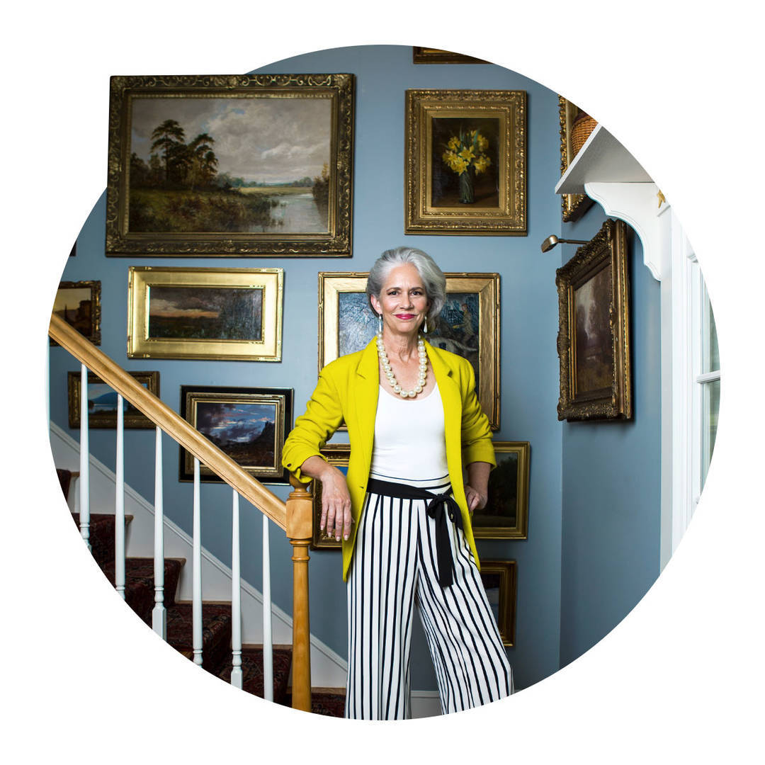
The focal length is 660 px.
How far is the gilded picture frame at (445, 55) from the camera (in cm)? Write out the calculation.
Opposite edges: (412, 61), (487, 61)
True span ~ 32.7 cm
Apparent span = 487 - 412 = 75 px
Distance from the camera = focal length * true span / apparent span = 660 * 32.7 / 75 = 287.8 cm
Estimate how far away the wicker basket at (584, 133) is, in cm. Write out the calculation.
Opposite edges: (596, 120), (571, 159)
True span ~ 14.2 cm
Apparent span = sqrt((596 - 571)**2 + (159 - 120)**2) = 46 px
Distance from the camera = focal length * true span / apparent span = 660 * 14.2 / 46 = 203.7 cm
